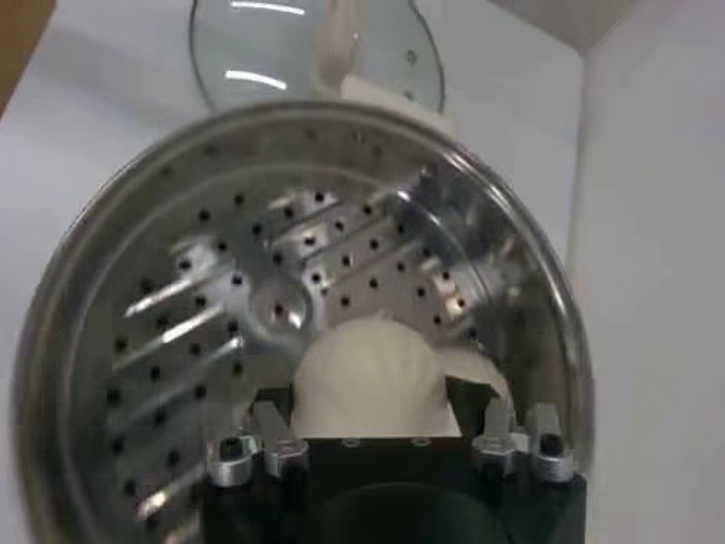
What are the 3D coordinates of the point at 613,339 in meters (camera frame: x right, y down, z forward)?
(0.263, 0.071, 0.513)

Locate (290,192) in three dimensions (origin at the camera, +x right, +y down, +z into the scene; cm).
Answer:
(-4.9, -5.3, 32.8)

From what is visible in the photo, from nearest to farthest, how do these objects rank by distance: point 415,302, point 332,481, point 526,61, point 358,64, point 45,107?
point 332,481
point 415,302
point 45,107
point 358,64
point 526,61

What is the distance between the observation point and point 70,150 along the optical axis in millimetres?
426

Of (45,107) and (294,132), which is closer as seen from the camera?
(294,132)

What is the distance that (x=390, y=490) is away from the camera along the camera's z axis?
136mm

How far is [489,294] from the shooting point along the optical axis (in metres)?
0.338

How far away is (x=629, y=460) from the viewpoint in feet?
1.476

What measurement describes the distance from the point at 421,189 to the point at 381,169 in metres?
0.030

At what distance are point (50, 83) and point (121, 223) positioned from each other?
0.285 metres

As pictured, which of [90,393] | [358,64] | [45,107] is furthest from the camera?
[358,64]

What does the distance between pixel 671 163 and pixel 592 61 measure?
24.6 centimetres

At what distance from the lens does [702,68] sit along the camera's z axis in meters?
0.523

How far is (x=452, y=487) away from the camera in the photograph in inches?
5.64

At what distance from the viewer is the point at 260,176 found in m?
0.321

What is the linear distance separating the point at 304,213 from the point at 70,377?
0.552 feet

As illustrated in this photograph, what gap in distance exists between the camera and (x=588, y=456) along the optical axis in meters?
0.281

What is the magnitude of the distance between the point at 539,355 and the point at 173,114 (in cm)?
39.1

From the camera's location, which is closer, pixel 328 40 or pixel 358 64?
pixel 328 40

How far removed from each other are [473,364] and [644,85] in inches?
18.75

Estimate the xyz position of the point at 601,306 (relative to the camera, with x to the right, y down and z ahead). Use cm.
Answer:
(26.4, 3.9, 54.1)

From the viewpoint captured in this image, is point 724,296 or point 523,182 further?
point 523,182

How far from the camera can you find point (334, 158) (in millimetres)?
323
